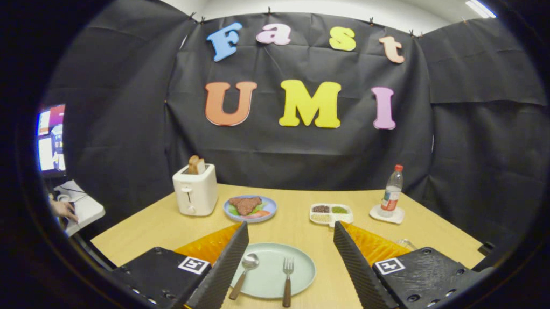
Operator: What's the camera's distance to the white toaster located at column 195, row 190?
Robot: approx. 506 millimetres
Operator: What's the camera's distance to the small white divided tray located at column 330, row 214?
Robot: approx. 567 millimetres
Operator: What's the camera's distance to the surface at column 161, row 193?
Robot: approx. 880 millimetres
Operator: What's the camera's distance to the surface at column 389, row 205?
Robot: approx. 504 millimetres
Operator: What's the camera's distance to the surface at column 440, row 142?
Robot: approx. 738 millimetres
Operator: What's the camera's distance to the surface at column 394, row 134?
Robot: approx. 922 millimetres
